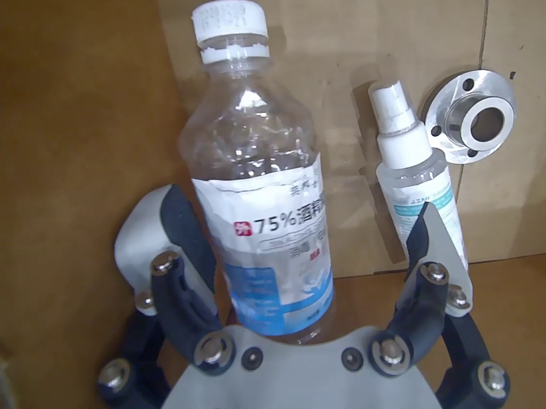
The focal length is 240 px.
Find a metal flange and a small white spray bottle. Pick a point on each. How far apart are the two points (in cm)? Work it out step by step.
Metal flange: at (469, 120), depth ≈ 13.7 cm
Small white spray bottle: at (412, 174), depth ≈ 14.3 cm
Difference in the image plane ≈ 4.6 cm
Depth difference = 14.3 - 13.7 = 0.6 cm
Total distance = √(difference in the image plane² + depth difference²) = √(4.6² + 0.6²) = 4.6 cm
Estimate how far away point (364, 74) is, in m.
0.140
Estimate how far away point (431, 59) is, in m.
0.136
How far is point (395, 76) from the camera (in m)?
0.141
